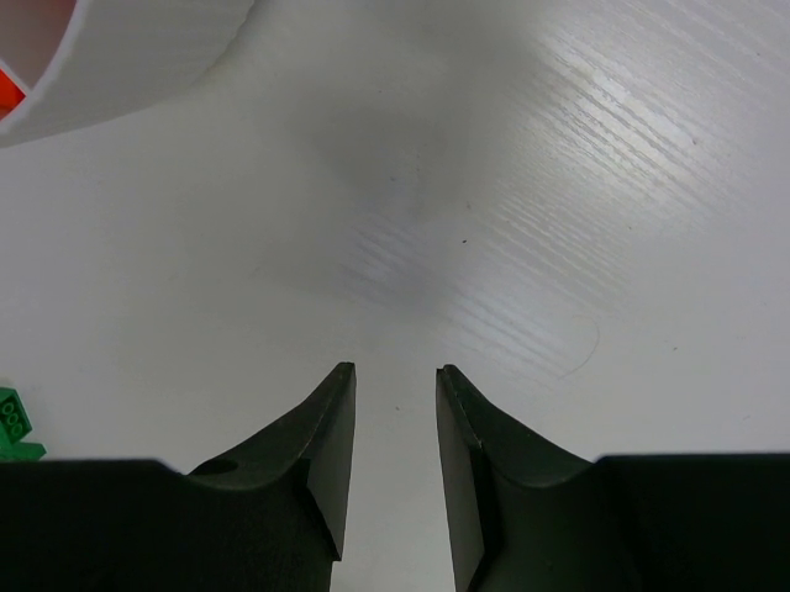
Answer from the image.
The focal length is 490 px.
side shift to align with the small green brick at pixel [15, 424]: 22.2 cm to the left
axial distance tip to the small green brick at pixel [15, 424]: 5.0 cm
